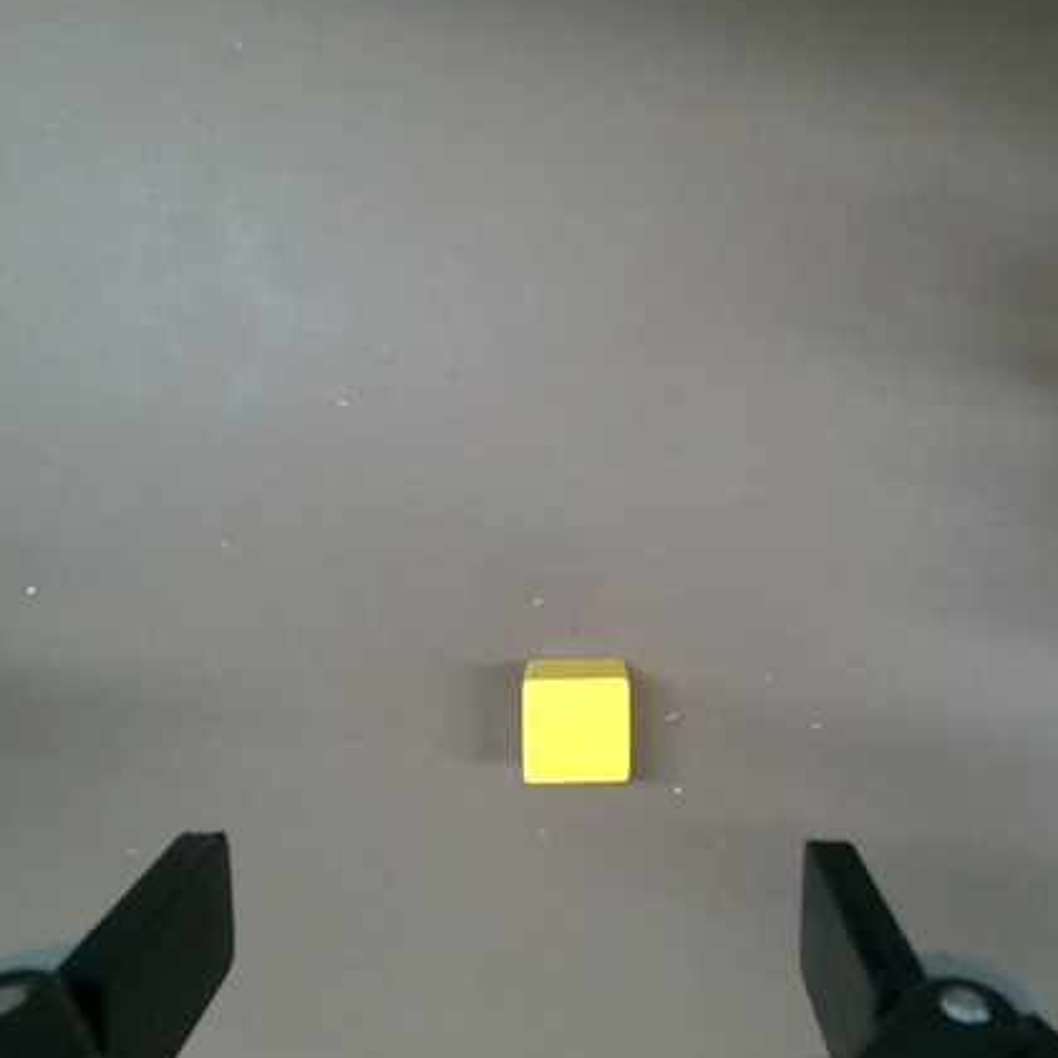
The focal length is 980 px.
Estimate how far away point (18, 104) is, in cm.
49.0
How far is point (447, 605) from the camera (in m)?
0.50
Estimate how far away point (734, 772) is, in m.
0.50
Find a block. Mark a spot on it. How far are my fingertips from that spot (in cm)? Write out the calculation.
Where the fingertips would meet: pixel (526, 865), depth ~ 16.4 cm
Block: pixel (575, 701), depth ~ 45.1 cm
Forward = object depth - fingertip depth = 45.1 - 16.4 = 28.7 cm
Right of the fingertips ~ 0.4 cm
Down from the fingertips ~ 2.9 cm
Distance = sqrt(forward**2 + right**2 + down**2) = sqrt(28.7**2 + 0.4**2 + 2.9**2) = 28.8 cm
